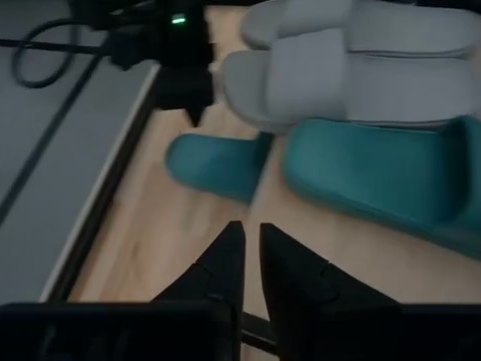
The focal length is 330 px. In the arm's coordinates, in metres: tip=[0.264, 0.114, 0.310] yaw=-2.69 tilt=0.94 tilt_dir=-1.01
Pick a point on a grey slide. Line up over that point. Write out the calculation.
Grey slide: pixel (396, 30)
Going straight down, the gripper lands at: (267, 324)
Gap right in the picture ≈ 0.165 m
Gap up in the picture ≈ 0.294 m
Picture right, in the arm's axes = (cos(yaw), sin(yaw)) = (cos(-2.69), sin(-2.69)) = (-0.900, -0.436)
Picture up, in the arm's axes = (-sin(yaw), cos(yaw)) = (0.436, -0.900)
Move = gap right × picture right + gap up × picture up = 0.165 × (-0.900, -0.436) + 0.294 × (0.436, -0.900) = (-0.020, -0.337) m
New position = tip + move = (0.264, 0.114) + (-0.020, -0.337) = (0.244, -0.223) m
Length of the move = √((-0.020)² + (-0.337)²) = 0.338 m
Lined up to begin with (within 0.02 m)? 0.338 ≥ 0.02, so no
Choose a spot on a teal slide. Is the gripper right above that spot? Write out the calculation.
Teal slide: pixel (443, 184)
Going straight down, the gripper lands at: (267, 324)
Gap right in the picture ≈ 0.149 m
Gap up in the picture ≈ 0.099 m
Picture right, in the arm's axes = (cos(yaw), sin(yaw)) = (cos(-2.69), sin(-2.69)) = (-0.900, -0.436)
Picture up, in the arm's axes = (-sin(yaw), cos(yaw)) = (0.436, -0.900)
Move = gap right × picture right + gap up × picture up = 0.149 × (-0.900, -0.436) + 0.099 × (0.436, -0.900) = (-0.091, -0.154) m
New position = tip + move = (0.264, 0.114) + (-0.091, -0.154) = (0.173, -0.040) m
Length of the move = √((-0.091)² + (-0.154)²) = 0.179 m
Lined up (within 0.02 m)? 0.179 ≥ 0.02, so no
